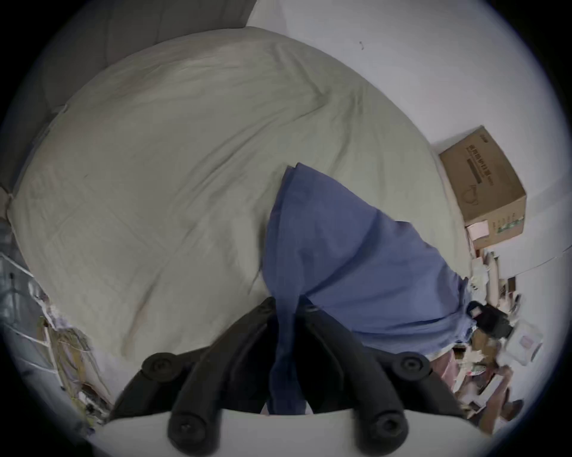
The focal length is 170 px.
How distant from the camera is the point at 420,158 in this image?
417 mm

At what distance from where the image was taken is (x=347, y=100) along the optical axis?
0.294 metres

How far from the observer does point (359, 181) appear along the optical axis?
194 millimetres

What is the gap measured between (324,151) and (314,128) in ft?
0.134

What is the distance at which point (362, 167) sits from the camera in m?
0.208

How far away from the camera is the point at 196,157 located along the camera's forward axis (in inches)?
4.67

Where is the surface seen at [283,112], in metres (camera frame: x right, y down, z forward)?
(-0.003, -0.145, 0.179)

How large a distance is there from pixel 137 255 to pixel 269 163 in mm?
129

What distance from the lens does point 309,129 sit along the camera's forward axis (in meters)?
0.187

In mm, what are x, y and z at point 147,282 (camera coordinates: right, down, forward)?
(-88, 34, 80)

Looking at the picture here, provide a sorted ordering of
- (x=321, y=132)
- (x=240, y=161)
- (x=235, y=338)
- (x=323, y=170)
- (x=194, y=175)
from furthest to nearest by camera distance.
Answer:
(x=321, y=132), (x=323, y=170), (x=240, y=161), (x=194, y=175), (x=235, y=338)

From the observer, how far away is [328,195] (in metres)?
0.156

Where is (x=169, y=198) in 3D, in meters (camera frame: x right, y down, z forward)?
(-0.084, -0.022, 0.102)

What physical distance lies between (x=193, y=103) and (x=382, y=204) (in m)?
0.261

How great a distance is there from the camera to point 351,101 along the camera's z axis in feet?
0.987

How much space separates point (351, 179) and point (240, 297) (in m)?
0.172

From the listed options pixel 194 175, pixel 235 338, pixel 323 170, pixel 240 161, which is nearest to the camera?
pixel 235 338

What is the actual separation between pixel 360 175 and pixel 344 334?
19.1cm

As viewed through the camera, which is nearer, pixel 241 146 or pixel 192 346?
pixel 192 346

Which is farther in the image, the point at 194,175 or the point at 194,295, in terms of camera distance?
the point at 194,175

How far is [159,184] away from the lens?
3.96 inches

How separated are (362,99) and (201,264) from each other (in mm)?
540

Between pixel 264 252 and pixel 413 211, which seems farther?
pixel 413 211
